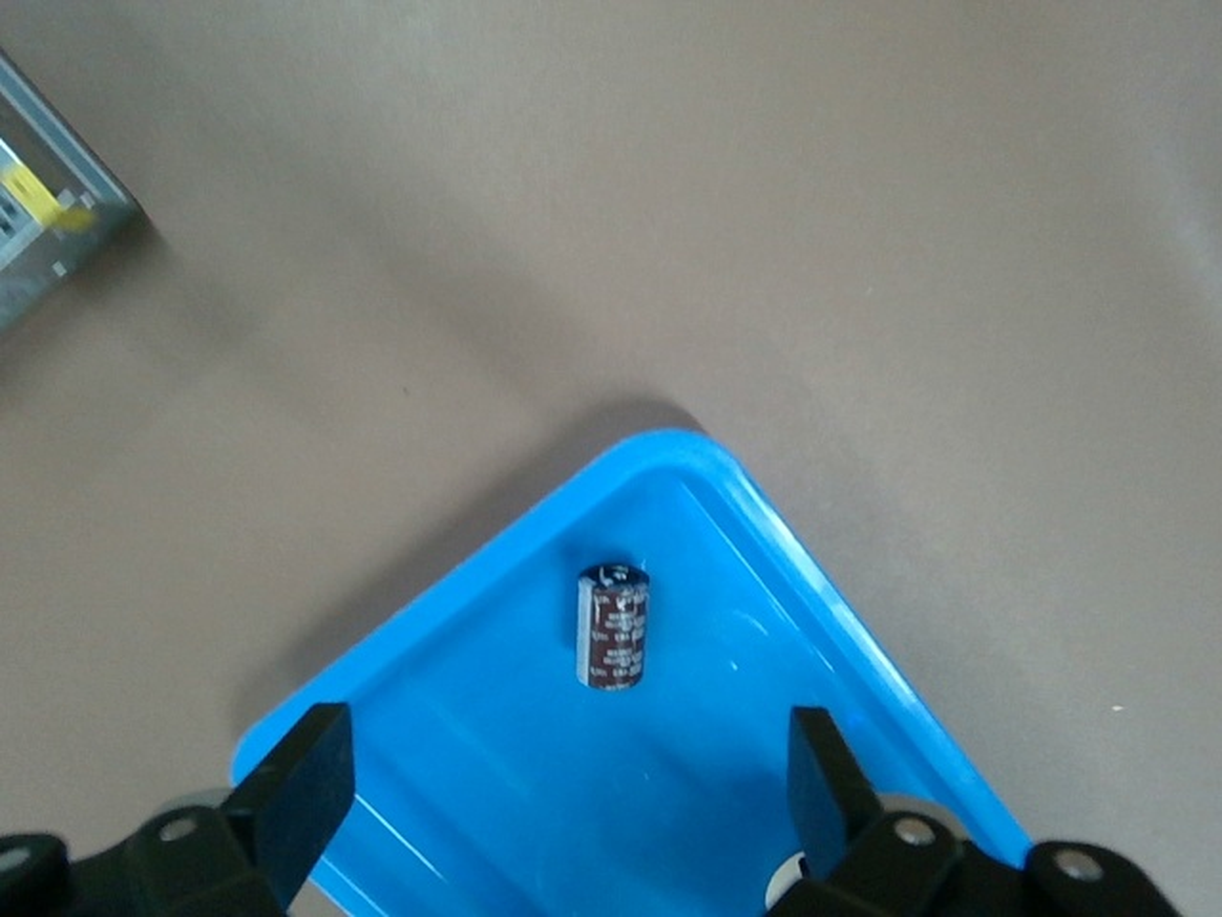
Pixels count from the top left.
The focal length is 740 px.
| the small dark cylindrical capacitor breadth (centimeters) | 2.8 |
| length estimate for the small dark cylindrical capacitor (centimeters) | 5.2 |
| the small dark cylindrical capacitor distance from viewpoint (centimeters) | 30.0 |
